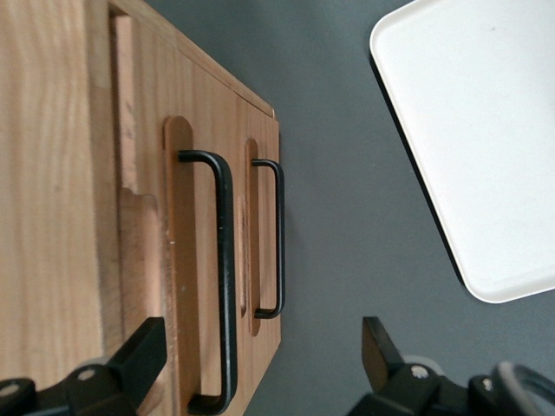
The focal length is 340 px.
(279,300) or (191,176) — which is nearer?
(191,176)

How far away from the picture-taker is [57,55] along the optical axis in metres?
0.151

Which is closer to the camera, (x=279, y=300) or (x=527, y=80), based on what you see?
(x=279, y=300)

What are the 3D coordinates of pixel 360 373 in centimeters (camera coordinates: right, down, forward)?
(11.2, 23.5, 47.2)

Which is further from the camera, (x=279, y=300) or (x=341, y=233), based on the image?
(x=341, y=233)

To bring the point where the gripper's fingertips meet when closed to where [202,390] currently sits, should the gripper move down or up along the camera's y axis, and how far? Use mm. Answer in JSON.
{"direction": "down", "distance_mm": 75}

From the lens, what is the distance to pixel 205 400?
217mm

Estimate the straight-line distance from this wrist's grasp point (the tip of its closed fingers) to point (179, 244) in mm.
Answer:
78

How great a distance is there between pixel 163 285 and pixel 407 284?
0.350 m

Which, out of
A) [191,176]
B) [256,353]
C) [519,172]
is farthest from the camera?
[519,172]

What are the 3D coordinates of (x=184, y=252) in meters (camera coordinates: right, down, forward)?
(-0.061, 0.028, 0.208)

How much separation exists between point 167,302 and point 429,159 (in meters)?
0.362

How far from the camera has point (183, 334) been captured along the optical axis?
20.8 centimetres

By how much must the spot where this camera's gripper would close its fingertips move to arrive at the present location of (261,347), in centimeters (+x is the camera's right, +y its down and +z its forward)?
(-1.4, 11.3, 24.3)

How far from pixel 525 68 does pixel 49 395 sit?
0.510m

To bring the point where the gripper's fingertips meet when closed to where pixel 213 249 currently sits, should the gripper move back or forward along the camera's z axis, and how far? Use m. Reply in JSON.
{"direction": "forward", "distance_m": 0.096}

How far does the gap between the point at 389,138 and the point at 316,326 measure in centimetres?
28.1

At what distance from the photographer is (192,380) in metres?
0.219

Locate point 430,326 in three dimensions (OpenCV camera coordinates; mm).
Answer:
(199, 158, 443)

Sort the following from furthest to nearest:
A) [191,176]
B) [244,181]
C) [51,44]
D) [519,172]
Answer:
[519,172], [244,181], [191,176], [51,44]

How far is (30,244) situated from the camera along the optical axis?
0.537ft

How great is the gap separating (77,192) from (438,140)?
1.318 ft

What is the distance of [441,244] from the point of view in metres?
0.430

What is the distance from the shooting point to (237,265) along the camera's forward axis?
1.059 ft

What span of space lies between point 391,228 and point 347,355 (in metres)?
0.194

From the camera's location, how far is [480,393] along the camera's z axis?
0.283ft

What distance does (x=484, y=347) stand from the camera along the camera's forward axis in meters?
0.429
